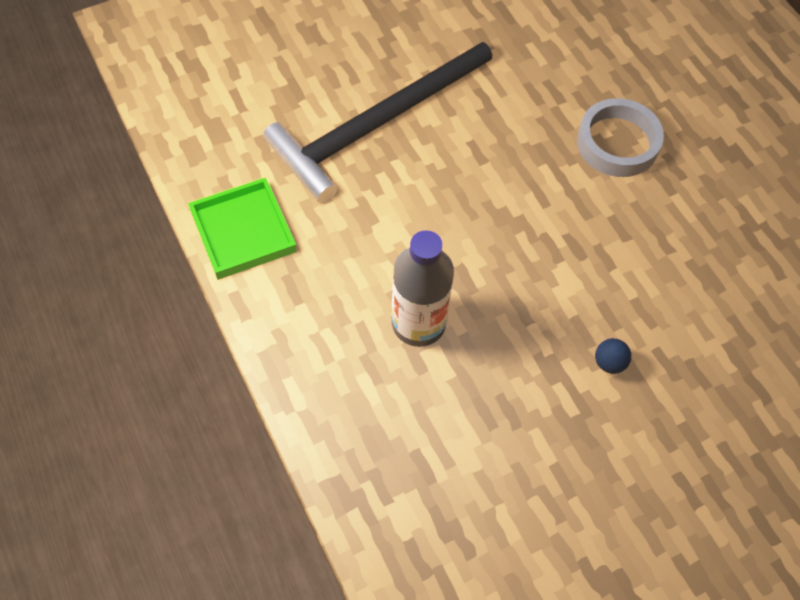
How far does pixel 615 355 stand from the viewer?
0.969 metres

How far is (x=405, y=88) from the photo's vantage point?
1.137 metres

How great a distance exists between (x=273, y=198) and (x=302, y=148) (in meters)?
0.071

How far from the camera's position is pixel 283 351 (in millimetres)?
1001

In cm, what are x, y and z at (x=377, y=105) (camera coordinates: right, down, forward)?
(-2.6, -22.8, 112.3)

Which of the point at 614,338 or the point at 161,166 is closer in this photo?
the point at 614,338

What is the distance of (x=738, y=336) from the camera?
3.354ft

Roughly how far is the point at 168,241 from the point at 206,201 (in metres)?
1.110

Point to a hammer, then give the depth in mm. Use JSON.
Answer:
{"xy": [365, 122], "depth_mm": 1112}

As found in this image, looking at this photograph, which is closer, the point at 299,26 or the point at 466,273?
the point at 466,273

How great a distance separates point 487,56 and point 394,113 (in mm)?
144

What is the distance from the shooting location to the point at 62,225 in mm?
2147

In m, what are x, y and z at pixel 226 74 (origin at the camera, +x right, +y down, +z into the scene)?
(-0.212, -0.276, 1.170)

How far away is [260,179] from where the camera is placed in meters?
1.079

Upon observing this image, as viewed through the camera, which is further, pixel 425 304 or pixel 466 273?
pixel 466 273

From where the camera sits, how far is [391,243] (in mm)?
1065

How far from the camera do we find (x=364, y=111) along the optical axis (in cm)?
112.1

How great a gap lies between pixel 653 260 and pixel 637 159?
0.122 meters
